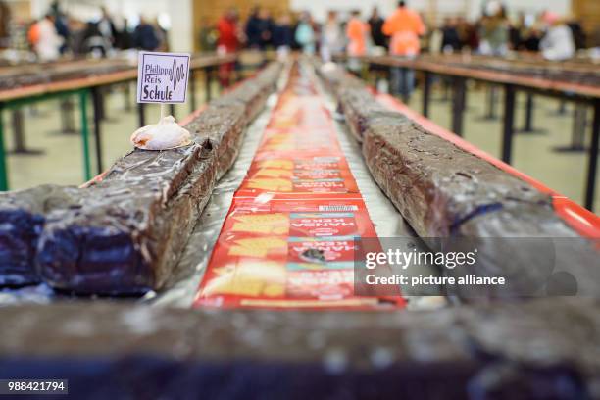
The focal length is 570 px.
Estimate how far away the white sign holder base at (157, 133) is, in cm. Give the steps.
Edge pixels: (131, 142), (187, 130)
Actual span ≈ 14.5 cm
Span in the image = √((187 − 131)² + (142 − 130)²) = 57 px
Depth = focal length × actual span / span in the image = 570 × 14.5 / 57 = 145.0 cm
